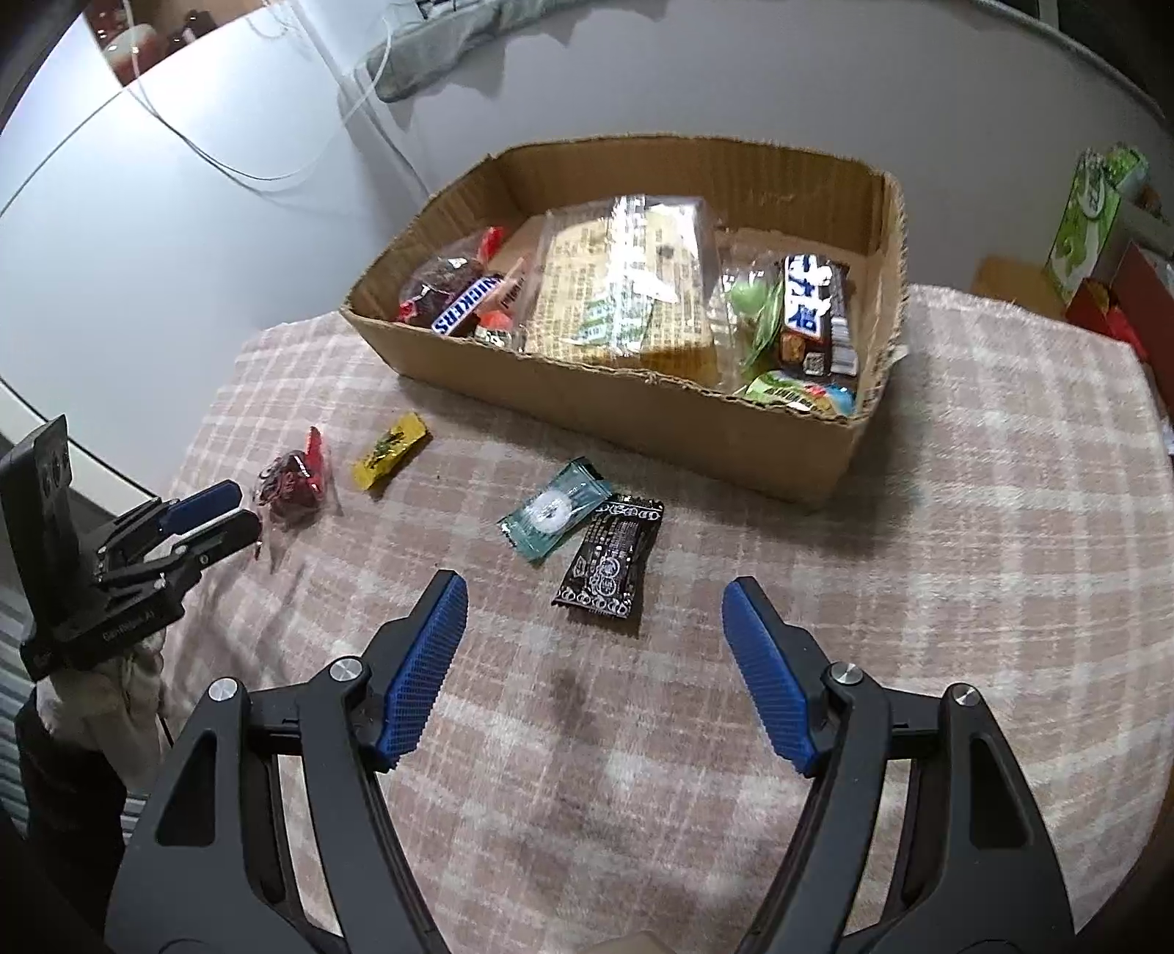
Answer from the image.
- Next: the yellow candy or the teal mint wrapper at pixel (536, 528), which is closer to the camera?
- the teal mint wrapper
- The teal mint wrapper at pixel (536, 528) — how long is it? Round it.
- 2 inches
